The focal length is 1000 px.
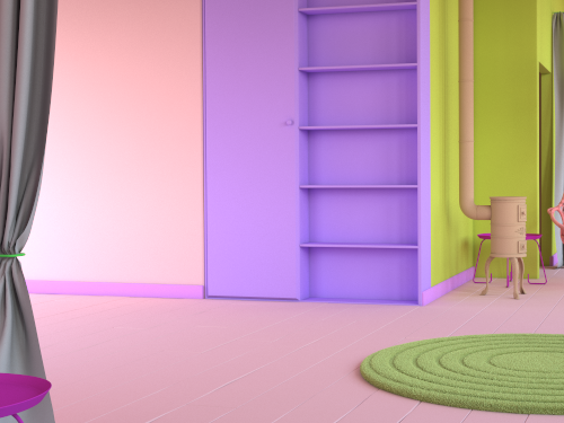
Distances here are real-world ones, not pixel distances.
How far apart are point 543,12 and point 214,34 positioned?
3.63 m

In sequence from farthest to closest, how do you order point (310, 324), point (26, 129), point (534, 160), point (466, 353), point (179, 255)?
point (534, 160), point (179, 255), point (310, 324), point (466, 353), point (26, 129)

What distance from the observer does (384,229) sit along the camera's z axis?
26.3 feet

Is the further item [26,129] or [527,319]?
[527,319]

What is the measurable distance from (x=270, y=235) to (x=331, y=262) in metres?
0.55

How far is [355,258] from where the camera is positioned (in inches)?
319

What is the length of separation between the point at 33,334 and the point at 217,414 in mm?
1122

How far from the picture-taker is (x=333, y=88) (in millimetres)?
8131

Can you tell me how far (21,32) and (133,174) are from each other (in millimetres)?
5112

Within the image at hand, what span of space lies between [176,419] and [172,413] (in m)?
0.10

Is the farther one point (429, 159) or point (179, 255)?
point (179, 255)

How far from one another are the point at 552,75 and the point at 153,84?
15.3ft

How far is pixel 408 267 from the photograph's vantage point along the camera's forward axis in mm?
7954

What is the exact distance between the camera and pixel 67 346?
20.2ft

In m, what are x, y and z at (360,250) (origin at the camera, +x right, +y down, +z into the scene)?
(0.64, 0.32, 8.09)

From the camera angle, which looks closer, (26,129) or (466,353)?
(26,129)

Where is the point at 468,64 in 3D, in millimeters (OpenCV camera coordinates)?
(1556, -1224, 8234)

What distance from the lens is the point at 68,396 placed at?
15.6 ft

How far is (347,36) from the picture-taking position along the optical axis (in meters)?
8.06

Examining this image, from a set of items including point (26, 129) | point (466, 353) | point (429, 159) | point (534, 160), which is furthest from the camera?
point (534, 160)

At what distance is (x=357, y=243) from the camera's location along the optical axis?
8082 millimetres

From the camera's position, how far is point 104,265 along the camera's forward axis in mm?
8694

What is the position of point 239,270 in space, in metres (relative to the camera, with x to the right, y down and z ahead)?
(-0.34, 0.48, 8.21)
